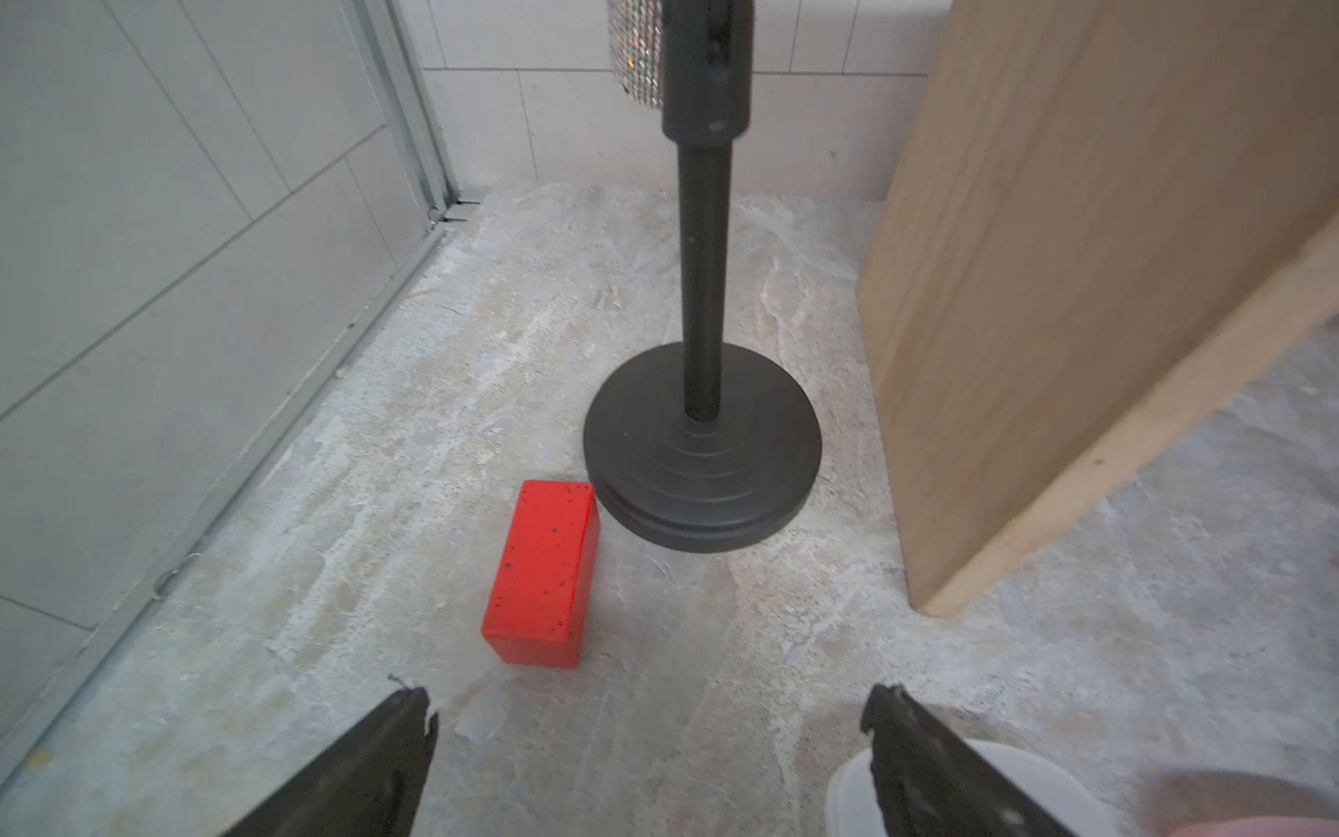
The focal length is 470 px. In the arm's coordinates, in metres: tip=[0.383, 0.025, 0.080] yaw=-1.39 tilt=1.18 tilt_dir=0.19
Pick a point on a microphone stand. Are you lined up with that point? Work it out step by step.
Microphone stand: pixel (702, 449)
Going straight down, the gripper lands at: (658, 766)
Error right in the picture: about 0.021 m
Error up in the picture: about 0.106 m
Picture right, in the arm's axes = (cos(yaw), sin(yaw)) = (cos(-1.39), sin(-1.39)) = (0.180, -0.984)
Picture up, in the arm's axes = (-sin(yaw), cos(yaw)) = (0.984, 0.180)
Move = error right * picture right + error up * picture up = 0.021 * (0.180, -0.984) + 0.106 * (0.984, 0.180) = (0.108, -0.002) m
Target = tip + move = (0.383, 0.025) + (0.108, -0.002) = (0.491, 0.023) m
Distance to move = sqrt(0.108^2 + (-0.002)^2) = 0.108 m
Lined up (within 0.02 m)? 0.108 >= 0.02, so no
